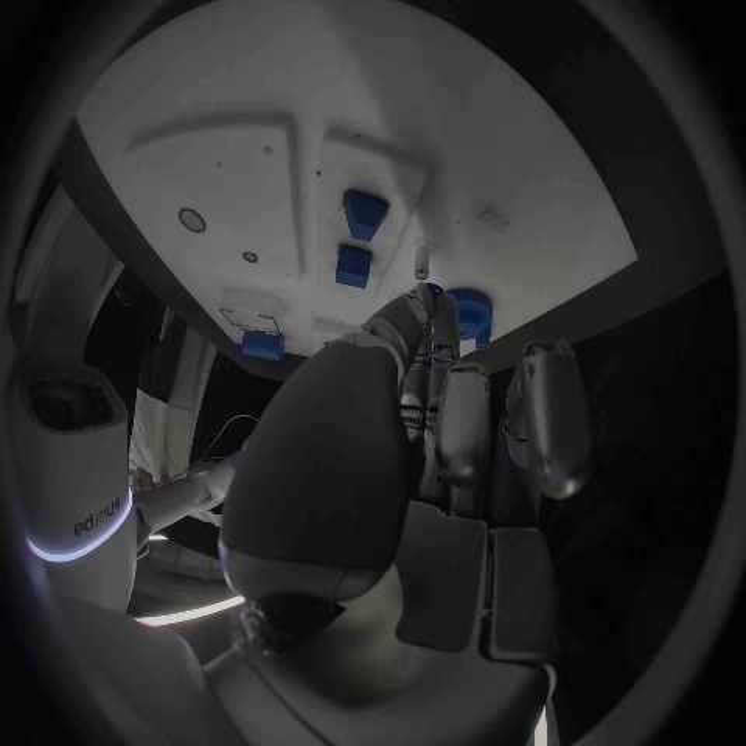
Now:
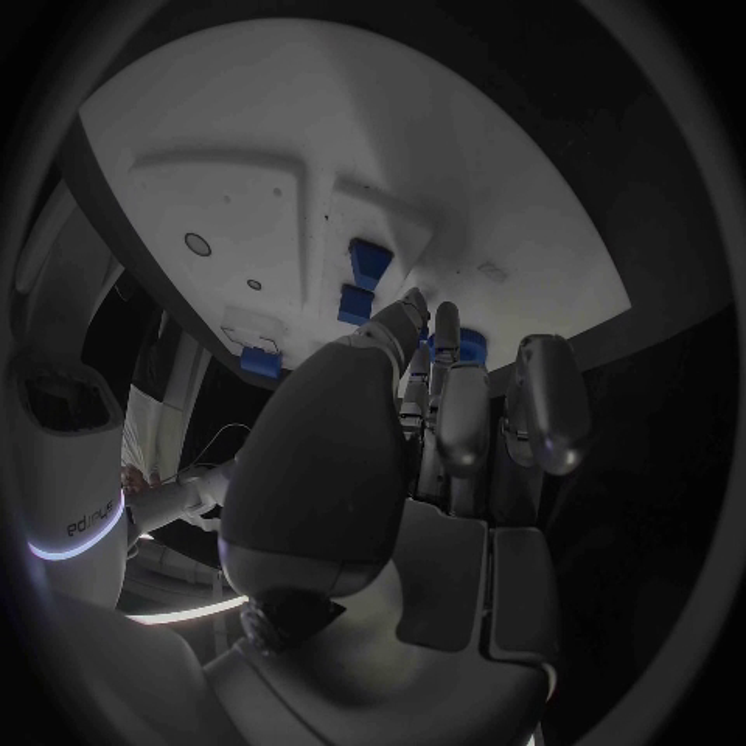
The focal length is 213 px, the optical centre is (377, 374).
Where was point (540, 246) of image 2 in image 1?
[541, 189]
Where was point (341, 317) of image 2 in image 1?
[339, 280]
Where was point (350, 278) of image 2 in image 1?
[346, 236]
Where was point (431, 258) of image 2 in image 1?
[429, 209]
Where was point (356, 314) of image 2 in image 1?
[354, 273]
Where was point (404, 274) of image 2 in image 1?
[402, 226]
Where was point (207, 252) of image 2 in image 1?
[201, 227]
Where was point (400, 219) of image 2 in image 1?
[393, 164]
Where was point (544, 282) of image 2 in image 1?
[548, 230]
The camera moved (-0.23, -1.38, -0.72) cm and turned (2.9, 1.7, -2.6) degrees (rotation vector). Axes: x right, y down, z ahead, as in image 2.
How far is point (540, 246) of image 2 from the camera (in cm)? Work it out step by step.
In image 1: (541, 189)
Lens distortion: too large to triangulate
Depth by eye ≈ 9.0 cm
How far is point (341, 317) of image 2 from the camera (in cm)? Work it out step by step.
In image 1: (339, 280)
Lens distortion: too large to triangulate
Depth by eye ≈ 14.2 cm
